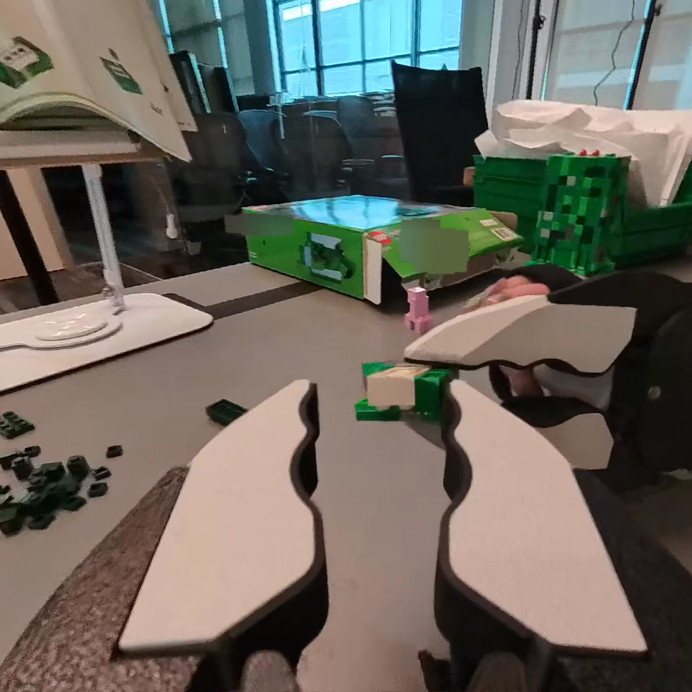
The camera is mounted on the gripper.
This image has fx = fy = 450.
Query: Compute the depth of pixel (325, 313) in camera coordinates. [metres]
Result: 0.507 m.
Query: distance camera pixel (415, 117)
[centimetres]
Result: 145.5 cm.
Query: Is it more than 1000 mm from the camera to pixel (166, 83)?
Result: No.
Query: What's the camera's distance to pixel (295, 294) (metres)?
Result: 0.575 m.
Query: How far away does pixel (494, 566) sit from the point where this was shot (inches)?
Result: 2.6 in.
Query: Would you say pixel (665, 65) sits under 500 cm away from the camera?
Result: Yes.
